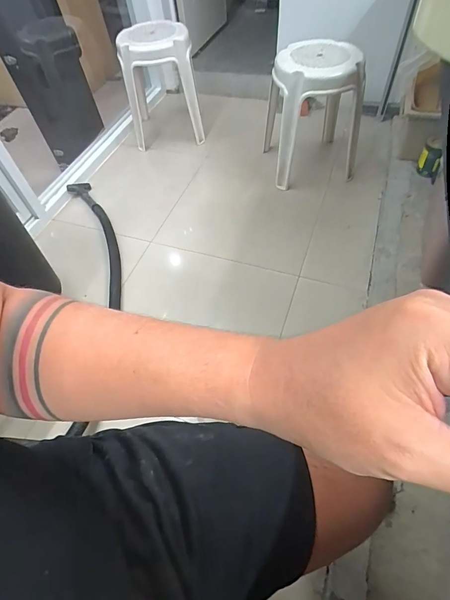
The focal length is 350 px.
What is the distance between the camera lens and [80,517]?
282mm

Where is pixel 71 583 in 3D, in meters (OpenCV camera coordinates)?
(-0.103, 0.191, 0.233)

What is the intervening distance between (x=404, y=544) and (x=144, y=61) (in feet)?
5.913

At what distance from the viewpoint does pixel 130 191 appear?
158.8cm

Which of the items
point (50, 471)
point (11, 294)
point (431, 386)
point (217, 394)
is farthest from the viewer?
point (50, 471)

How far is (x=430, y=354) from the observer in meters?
0.127

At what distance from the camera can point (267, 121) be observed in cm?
157.0

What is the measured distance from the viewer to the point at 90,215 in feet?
4.929

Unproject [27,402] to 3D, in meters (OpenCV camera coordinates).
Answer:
(-0.147, 0.076, 0.257)

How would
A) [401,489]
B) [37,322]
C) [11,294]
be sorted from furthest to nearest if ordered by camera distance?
[401,489] > [11,294] > [37,322]

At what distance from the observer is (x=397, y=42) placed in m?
1.516

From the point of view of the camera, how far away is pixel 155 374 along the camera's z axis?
0.214 meters

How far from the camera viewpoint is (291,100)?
126.9 centimetres

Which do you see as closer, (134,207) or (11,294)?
(11,294)

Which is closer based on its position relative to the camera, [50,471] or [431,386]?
[431,386]

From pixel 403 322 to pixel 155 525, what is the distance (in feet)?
0.988

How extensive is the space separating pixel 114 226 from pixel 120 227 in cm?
2.6

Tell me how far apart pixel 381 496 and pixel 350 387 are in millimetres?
316

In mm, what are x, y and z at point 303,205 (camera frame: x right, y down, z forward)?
(342, -411, 1503)

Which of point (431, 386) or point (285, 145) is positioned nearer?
point (431, 386)

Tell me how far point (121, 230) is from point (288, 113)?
2.689ft

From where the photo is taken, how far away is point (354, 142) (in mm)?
1430

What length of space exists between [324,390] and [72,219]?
1.578 m
